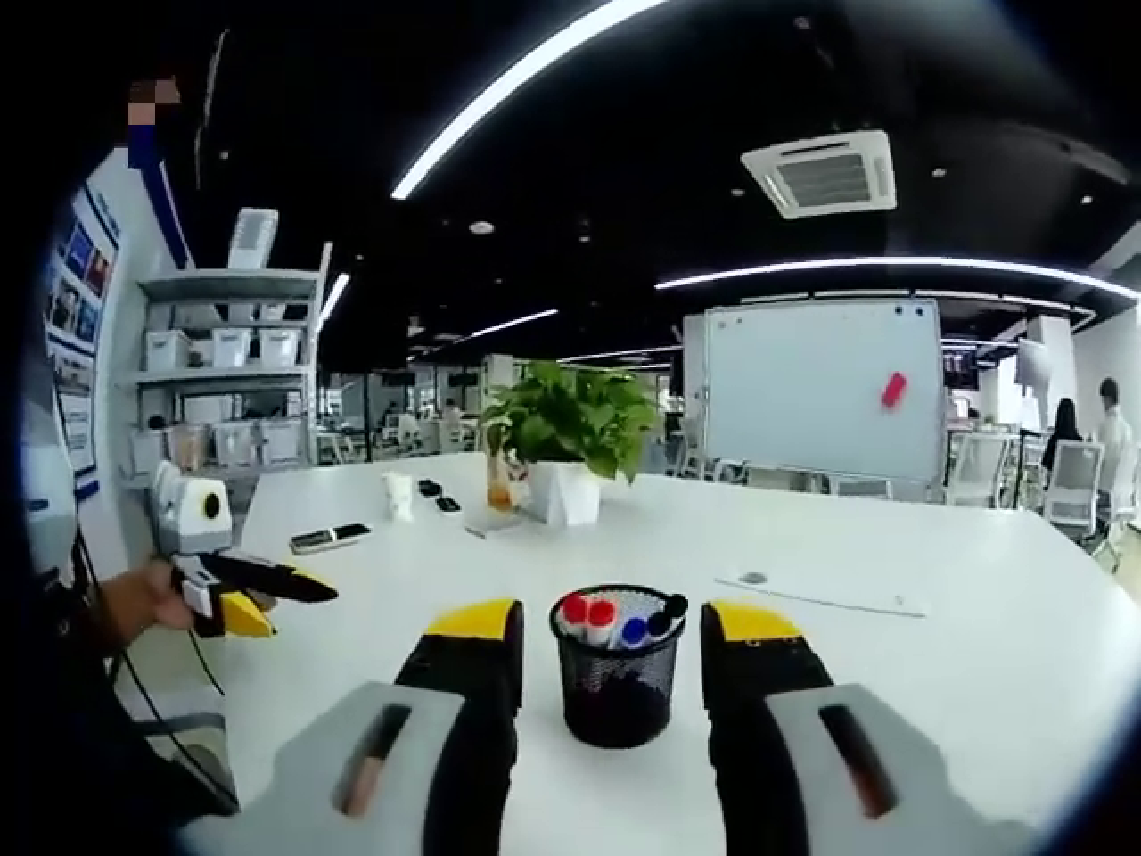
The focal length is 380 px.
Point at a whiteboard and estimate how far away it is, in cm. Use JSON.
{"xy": [797, 373], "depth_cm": 115.4}
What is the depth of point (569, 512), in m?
0.732
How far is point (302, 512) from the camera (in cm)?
70.4
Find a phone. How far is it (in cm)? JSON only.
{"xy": [339, 535], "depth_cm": 55.7}
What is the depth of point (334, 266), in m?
3.170
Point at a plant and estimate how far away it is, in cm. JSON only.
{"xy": [564, 414], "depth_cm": 67.3}
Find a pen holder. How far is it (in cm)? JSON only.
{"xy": [615, 691], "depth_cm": 19.2}
